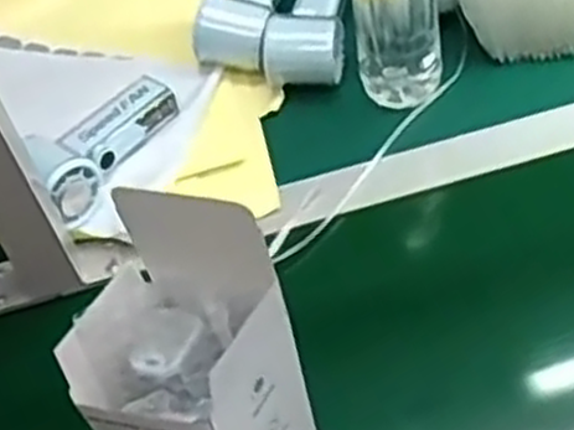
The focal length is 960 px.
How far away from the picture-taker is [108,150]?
2.429 ft

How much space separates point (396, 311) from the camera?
1250mm

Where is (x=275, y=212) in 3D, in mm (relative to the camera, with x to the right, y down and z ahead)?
(-8, -2, 724)

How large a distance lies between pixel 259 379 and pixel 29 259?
0.853ft

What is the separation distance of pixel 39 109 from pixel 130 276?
39.3 cm

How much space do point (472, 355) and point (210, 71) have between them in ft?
1.96

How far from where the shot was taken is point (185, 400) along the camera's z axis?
1.552 ft

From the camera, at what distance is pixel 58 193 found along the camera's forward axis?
71.7 centimetres

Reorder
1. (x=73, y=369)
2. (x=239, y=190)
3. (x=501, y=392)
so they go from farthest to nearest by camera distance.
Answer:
1. (x=501, y=392)
2. (x=239, y=190)
3. (x=73, y=369)

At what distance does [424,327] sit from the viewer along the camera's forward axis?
1.24m

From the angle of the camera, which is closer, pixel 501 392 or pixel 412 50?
pixel 412 50

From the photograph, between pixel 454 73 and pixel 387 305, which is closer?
pixel 454 73

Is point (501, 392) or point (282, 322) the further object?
point (501, 392)

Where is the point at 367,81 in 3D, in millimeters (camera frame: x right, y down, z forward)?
(65, -108, 776)

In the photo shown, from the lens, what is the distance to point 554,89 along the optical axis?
2.627ft

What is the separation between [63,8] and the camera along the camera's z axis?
0.87m

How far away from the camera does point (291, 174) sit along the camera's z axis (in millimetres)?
804

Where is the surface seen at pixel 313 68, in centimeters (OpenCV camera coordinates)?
(2.1, -11.8, 77.7)

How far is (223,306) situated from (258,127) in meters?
0.35

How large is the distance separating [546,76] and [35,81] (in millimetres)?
433

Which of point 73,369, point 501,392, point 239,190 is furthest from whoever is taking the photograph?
point 501,392

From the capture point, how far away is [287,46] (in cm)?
77.5

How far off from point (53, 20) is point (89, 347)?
0.49 m
